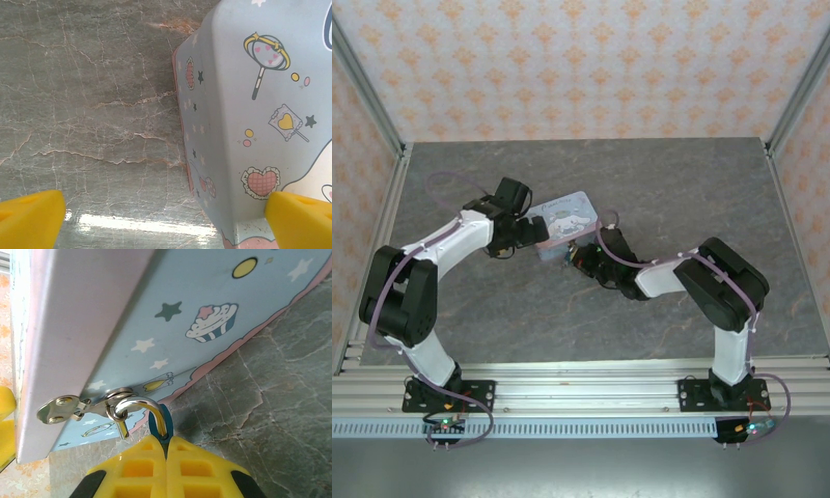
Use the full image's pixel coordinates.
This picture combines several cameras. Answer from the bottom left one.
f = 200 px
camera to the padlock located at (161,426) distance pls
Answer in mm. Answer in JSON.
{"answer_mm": 95}

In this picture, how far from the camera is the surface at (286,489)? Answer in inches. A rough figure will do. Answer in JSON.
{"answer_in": 3}

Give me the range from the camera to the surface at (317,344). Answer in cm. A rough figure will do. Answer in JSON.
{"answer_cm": 7}

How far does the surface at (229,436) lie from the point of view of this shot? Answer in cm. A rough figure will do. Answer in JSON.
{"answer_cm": 9}

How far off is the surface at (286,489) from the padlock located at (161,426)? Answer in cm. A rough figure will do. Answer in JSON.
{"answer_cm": 5}

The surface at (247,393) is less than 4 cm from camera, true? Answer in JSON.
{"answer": false}

